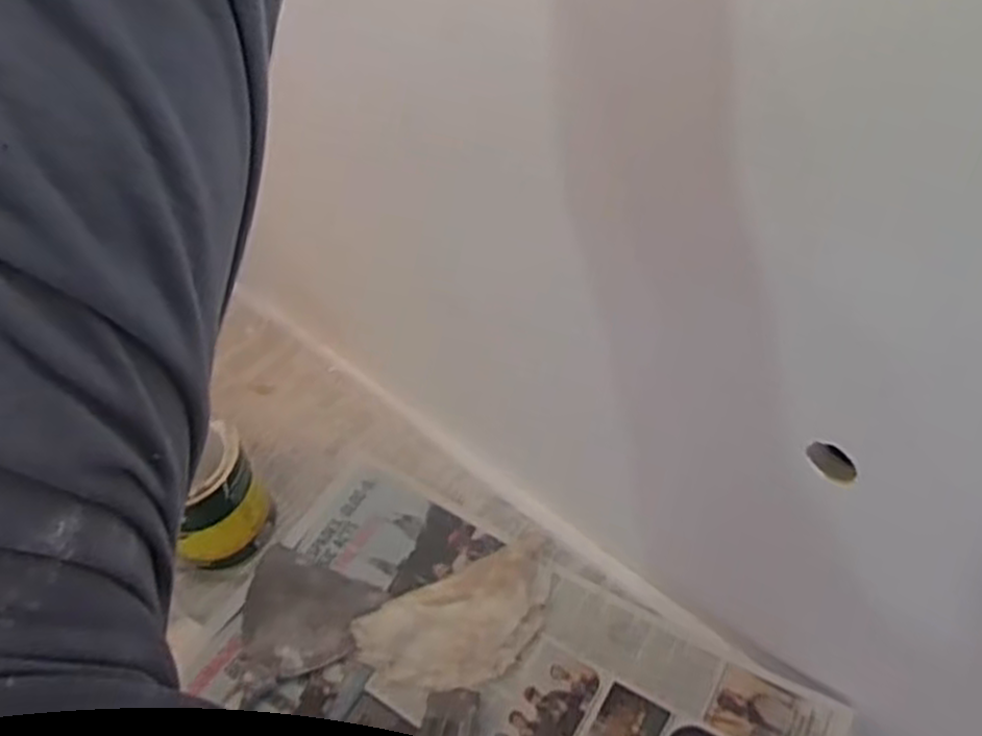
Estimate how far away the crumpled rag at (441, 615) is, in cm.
77.3
